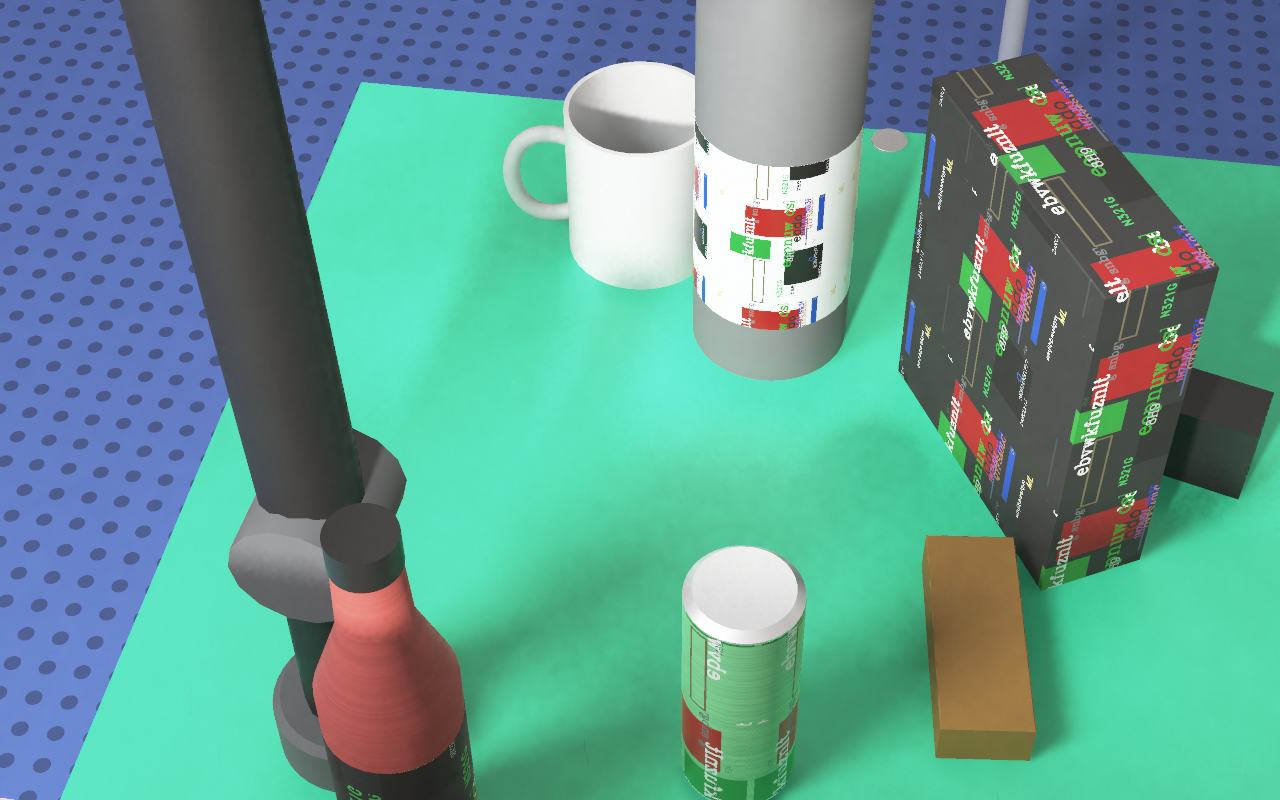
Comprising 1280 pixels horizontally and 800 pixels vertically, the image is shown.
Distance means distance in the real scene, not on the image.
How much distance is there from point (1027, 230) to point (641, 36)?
1.933 meters

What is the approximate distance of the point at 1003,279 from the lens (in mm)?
947

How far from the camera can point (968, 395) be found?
3.363 feet

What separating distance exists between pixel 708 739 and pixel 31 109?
2.071 metres

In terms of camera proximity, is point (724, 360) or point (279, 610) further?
point (724, 360)

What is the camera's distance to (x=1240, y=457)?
3.356 ft

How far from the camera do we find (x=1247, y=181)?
4.004 ft

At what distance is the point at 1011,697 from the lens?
36.57 inches

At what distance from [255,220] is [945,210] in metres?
0.417

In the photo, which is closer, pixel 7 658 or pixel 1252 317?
pixel 1252 317

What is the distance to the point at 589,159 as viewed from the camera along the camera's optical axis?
43.39 inches

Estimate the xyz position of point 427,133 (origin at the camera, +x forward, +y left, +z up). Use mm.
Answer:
(1262, 136, 170)

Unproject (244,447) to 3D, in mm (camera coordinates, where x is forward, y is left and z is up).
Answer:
(788, 158, -19)

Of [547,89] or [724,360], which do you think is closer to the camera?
[724,360]

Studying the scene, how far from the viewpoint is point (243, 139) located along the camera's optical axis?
26.19 inches

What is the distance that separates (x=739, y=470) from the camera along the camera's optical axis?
1062 mm

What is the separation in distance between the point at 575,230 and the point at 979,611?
1.138ft
